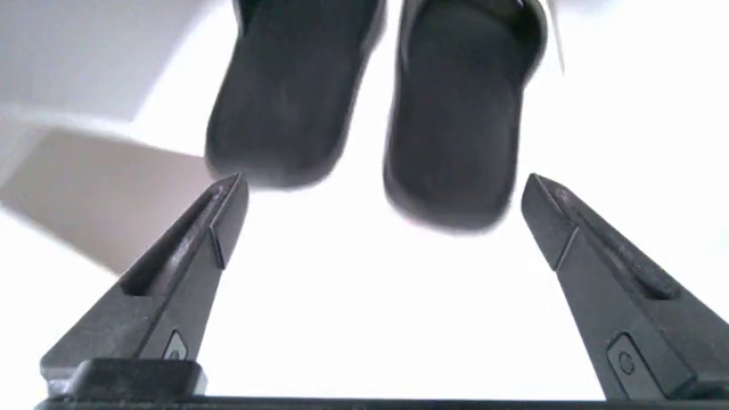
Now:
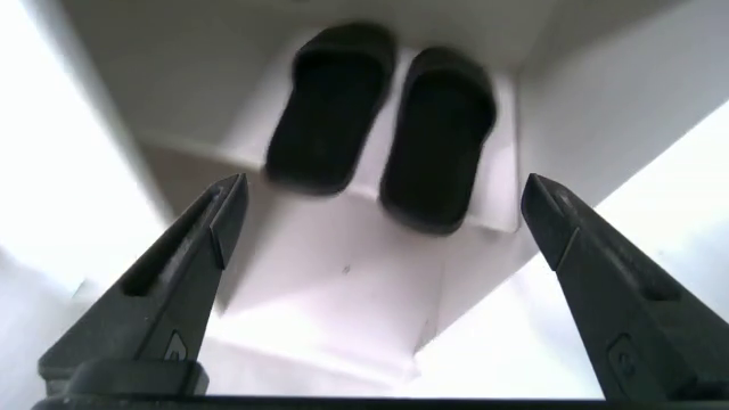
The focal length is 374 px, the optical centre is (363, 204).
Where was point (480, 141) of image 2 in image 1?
[519, 84]
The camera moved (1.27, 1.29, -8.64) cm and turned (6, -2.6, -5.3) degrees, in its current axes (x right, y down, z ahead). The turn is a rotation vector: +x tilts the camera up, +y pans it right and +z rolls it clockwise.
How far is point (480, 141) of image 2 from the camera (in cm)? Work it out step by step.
Match in image 1: (519, 84)
Lens distortion: small
With the camera's turn undone = (519, 84) rotated by (-6, 2.6, 5.3) degrees = (544, 139)
Shift in x = 544 - 480 = 64 px
Pixels from centre = 544 - 363 = 181 px
Depth = (focal length * move right - pixels from centre * move ahead) / shift = (374 * 1.27 - 181 * (-8.64)) / 64 = (474.98 - (-1563.84)) / 64 = 2038.82 / 64 = 31.9 cm
